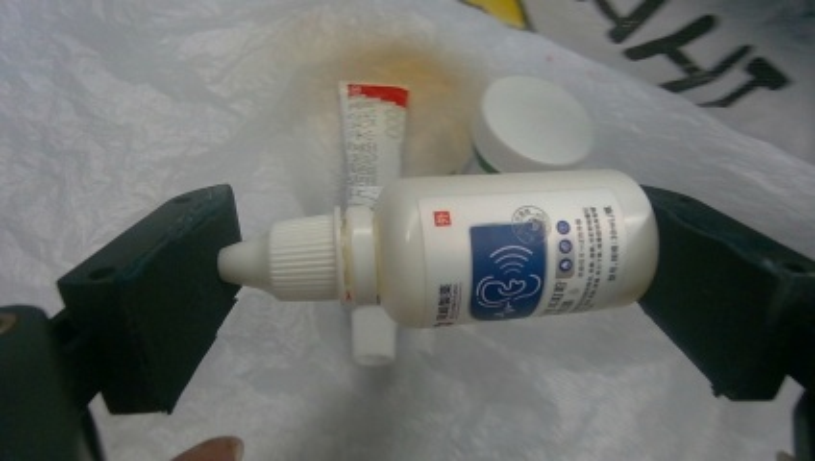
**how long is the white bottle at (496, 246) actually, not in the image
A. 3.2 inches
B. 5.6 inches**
A

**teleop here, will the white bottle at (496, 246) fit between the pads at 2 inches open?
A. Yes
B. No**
A

